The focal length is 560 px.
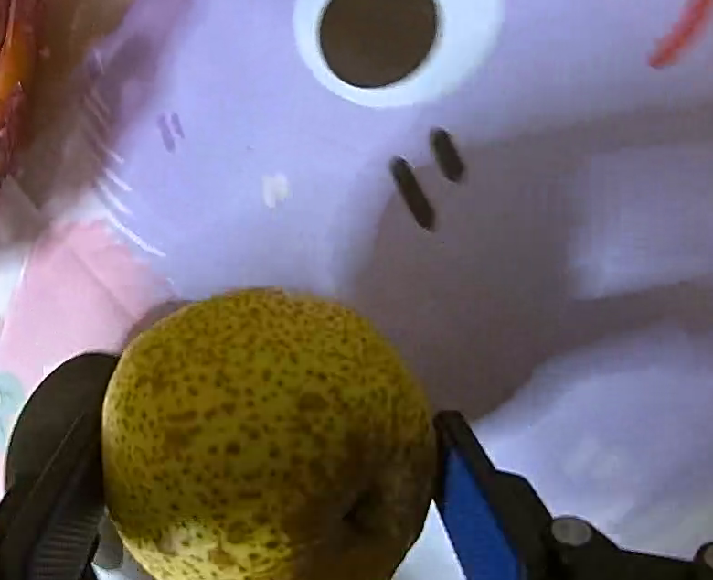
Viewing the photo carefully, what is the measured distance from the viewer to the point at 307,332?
0.091 meters

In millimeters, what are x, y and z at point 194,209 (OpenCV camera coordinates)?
(-56, -28, 188)

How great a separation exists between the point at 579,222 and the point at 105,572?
0.249 metres

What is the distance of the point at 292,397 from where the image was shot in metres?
0.083

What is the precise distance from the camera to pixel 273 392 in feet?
0.270

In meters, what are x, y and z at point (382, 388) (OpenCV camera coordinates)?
(0.005, 0.016, 0.092)

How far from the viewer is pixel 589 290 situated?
138 millimetres

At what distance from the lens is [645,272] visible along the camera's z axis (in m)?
0.131

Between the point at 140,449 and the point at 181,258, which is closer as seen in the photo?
the point at 140,449

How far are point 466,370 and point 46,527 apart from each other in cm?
11.4

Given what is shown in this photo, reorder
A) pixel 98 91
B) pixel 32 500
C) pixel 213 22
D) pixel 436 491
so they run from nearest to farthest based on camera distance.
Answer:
pixel 32 500 → pixel 436 491 → pixel 213 22 → pixel 98 91

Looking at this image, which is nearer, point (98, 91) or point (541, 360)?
point (541, 360)

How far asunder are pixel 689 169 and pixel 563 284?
0.046 metres

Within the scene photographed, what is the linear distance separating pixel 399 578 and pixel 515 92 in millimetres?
149

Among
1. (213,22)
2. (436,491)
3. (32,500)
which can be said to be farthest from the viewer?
(213,22)

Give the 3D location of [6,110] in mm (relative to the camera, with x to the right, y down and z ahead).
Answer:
(-120, -63, 161)

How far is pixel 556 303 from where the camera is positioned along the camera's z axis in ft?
0.465

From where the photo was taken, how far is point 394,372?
0.319 ft

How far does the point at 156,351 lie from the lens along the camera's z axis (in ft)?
0.291

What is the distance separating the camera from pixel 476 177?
0.148m

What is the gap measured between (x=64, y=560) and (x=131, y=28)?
20.1 cm

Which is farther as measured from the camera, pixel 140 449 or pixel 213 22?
pixel 213 22

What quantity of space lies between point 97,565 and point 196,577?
0.195 m
